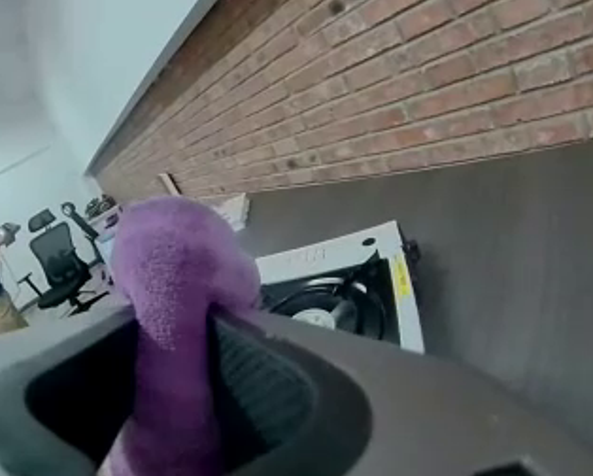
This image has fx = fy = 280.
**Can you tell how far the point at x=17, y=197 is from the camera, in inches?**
107.0 in

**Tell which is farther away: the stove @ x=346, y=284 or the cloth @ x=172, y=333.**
the stove

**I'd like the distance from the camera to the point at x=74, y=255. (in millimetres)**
2327 mm

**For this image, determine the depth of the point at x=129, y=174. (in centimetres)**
226.0 cm

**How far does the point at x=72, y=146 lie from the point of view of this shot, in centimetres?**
270.4 cm

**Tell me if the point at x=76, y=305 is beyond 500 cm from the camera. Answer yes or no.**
no

